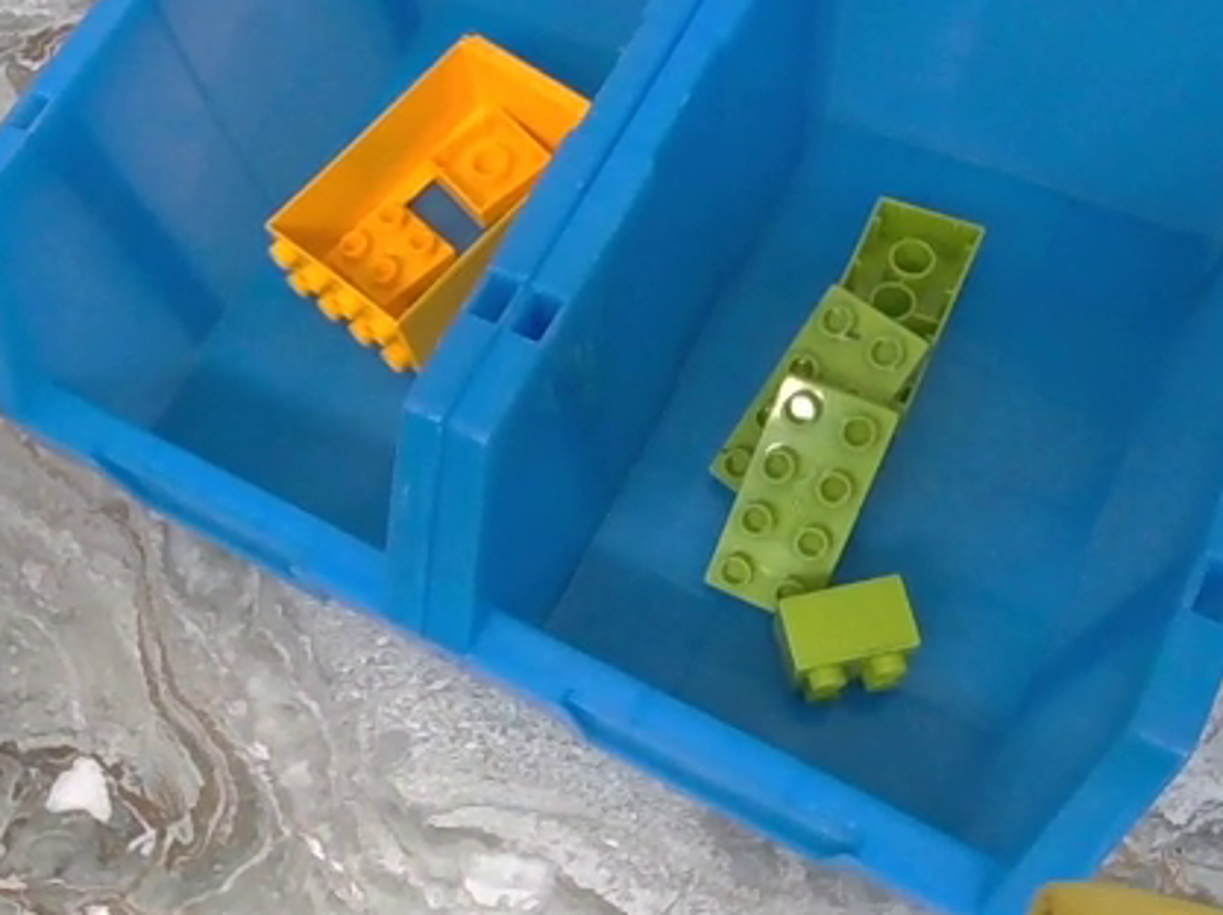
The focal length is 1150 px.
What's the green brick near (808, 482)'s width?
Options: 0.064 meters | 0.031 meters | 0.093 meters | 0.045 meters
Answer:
0.031 meters
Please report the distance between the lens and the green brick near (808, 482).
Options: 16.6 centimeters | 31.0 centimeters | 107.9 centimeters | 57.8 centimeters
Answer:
31.0 centimeters
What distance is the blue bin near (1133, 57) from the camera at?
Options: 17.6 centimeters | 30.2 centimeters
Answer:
30.2 centimeters
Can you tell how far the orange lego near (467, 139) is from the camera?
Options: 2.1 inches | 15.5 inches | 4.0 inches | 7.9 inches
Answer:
15.5 inches
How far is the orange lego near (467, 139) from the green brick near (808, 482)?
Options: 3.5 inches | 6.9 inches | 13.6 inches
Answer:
6.9 inches
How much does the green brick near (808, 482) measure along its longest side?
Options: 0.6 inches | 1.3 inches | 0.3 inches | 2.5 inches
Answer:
2.5 inches
